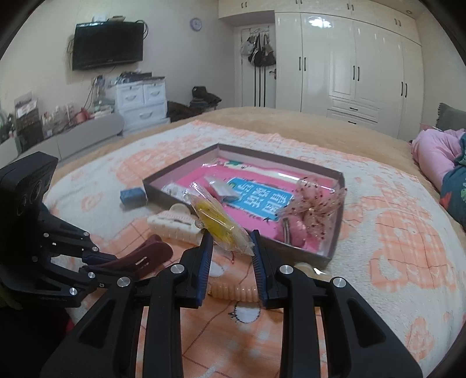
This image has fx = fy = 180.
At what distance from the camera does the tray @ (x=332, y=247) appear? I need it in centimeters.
16.8 cm.
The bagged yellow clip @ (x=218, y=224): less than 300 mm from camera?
Yep.
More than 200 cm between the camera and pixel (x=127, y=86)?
Nope.
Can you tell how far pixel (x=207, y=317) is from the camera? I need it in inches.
5.2 in.
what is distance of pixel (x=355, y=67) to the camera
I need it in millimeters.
1548 mm.
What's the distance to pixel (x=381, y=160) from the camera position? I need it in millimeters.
512 mm.
